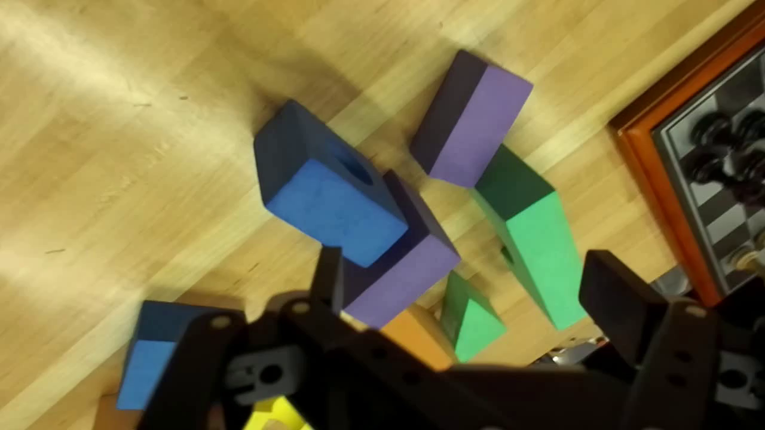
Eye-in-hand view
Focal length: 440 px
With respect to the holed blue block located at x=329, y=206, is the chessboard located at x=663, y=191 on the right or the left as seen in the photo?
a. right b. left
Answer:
a
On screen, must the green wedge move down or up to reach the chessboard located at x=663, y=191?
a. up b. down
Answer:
a
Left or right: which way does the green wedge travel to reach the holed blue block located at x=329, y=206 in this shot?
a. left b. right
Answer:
a
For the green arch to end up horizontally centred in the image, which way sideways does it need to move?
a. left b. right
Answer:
a
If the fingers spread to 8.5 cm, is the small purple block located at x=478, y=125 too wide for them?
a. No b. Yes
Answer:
a
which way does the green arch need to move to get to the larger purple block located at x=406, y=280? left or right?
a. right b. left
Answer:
b
